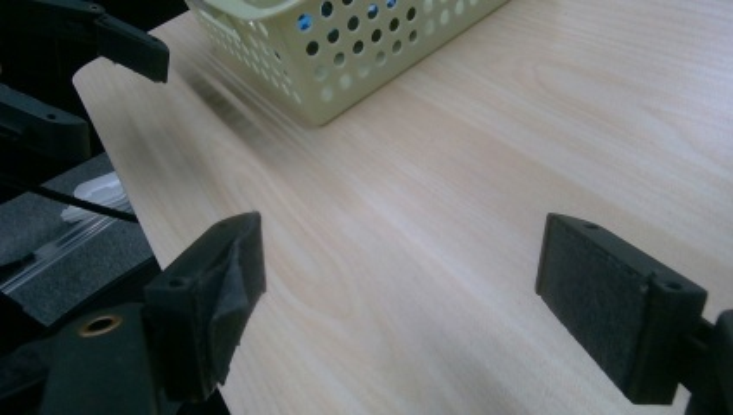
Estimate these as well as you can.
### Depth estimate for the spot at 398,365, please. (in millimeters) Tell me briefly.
The spot at 398,365 lies at roughly 153mm from the camera.

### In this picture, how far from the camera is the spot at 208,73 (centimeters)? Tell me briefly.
The spot at 208,73 sits 33cm from the camera.

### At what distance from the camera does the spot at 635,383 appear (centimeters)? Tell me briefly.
Relative to the camera, the spot at 635,383 sits at a depth of 7cm.

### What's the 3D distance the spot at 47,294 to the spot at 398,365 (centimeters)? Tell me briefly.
The distance from the spot at 47,294 to the spot at 398,365 is 129cm.

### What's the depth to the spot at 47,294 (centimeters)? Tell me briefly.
The depth of the spot at 47,294 is 105cm.

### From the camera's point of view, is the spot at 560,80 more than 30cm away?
no

